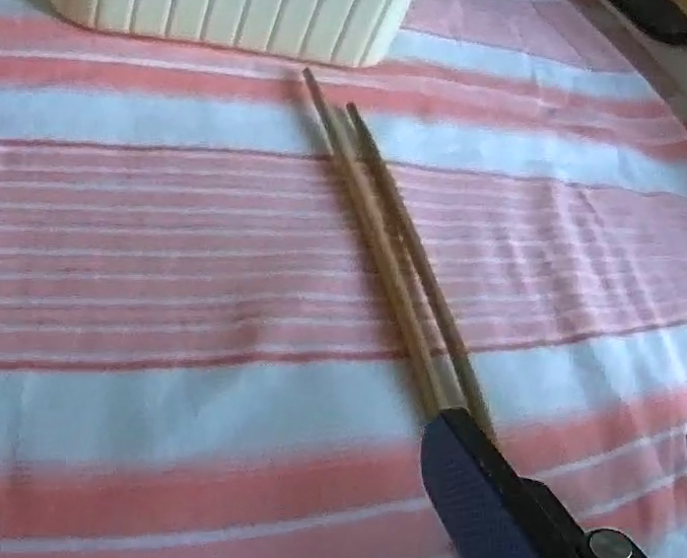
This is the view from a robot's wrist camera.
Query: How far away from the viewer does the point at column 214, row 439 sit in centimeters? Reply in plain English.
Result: From where the picture was taken, the point at column 214, row 439 is about 15.1 centimeters away.
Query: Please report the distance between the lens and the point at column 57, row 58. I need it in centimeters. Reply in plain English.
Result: The photo places the point at column 57, row 58 at a depth of 20.8 centimeters.
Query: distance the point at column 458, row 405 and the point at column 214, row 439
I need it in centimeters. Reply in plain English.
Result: Going straight from the point at column 458, row 405 to the point at column 214, row 439 covers 7.7 centimeters.
